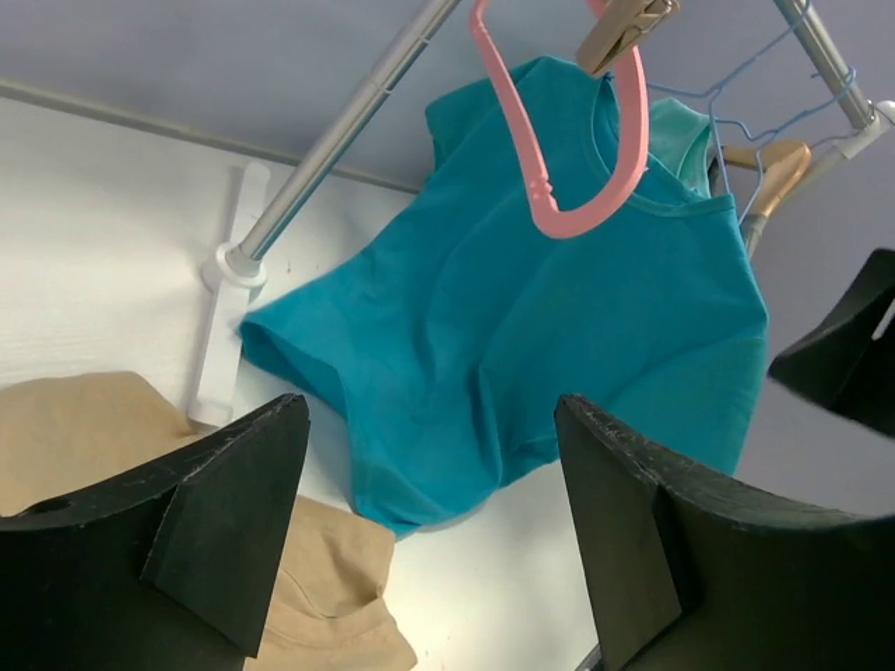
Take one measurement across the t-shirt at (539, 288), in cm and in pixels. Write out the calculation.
Physical size ~ 44.2 cm
Edge pixels: (245, 343), (742, 251)
Apparent size = sqrt((742 - 245)**2 + (343 - 251)**2) = 505 px
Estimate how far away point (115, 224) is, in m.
0.495
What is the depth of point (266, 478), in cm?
11.6
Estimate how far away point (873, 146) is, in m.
0.663
